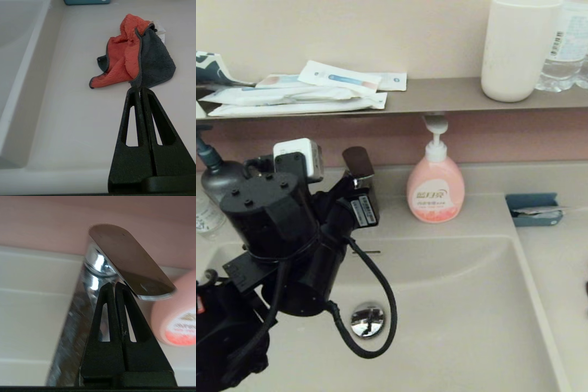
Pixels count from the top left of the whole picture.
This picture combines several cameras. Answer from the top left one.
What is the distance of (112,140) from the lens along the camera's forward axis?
267 mm

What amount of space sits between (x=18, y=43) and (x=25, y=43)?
23 mm

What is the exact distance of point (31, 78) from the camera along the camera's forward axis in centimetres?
30.3

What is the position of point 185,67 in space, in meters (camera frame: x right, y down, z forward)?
(0.167, -0.059, 0.311)

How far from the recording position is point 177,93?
0.29 m

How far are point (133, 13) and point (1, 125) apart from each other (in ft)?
1.17

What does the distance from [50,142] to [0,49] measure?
0.33m

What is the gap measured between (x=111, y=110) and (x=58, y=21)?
25.3cm

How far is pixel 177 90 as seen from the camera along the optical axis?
29.1 cm

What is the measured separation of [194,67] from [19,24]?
39.8cm

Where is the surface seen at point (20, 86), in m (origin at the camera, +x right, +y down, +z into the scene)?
(-0.112, -0.017, 0.282)

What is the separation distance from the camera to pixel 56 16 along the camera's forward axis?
403mm

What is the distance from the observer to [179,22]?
0.37 m

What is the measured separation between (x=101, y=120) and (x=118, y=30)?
0.709 feet

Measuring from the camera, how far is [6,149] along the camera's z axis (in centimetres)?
24.3

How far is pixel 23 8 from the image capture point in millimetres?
411

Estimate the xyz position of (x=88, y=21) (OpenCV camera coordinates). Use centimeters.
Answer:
(-2.1, -18.2, 42.3)

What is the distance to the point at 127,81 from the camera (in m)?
0.32

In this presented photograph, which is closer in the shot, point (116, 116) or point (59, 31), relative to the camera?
point (116, 116)

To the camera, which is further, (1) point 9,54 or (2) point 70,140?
(1) point 9,54

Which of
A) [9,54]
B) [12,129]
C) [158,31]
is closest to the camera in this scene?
[12,129]

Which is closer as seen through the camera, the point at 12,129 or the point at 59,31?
the point at 12,129

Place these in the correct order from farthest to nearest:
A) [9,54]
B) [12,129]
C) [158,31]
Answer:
[9,54] > [158,31] > [12,129]
